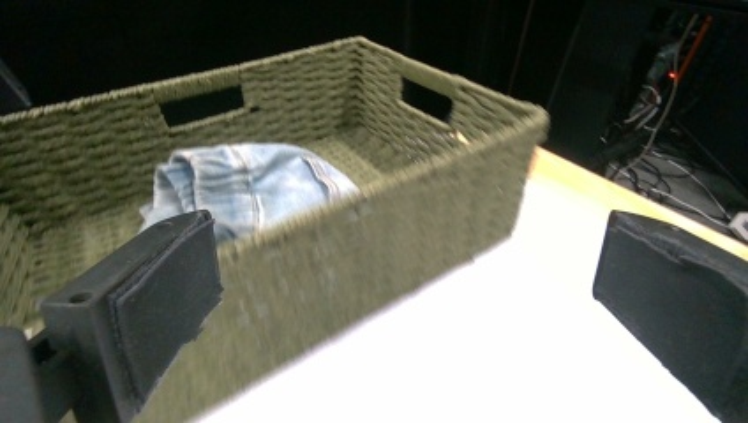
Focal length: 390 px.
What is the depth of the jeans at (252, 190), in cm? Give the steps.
Physical size ≈ 17.8 cm
Edges: (153, 198), (352, 183)
Size in pixels = sqrt((352 - 153)^2 + (198 - 183)^2) = 200 px
Depth = focal length * physical size / size in pixels = 390 * 17.8 / 200 = 34.7 cm
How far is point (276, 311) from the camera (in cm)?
22.6
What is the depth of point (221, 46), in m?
0.721
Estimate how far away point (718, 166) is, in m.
1.404
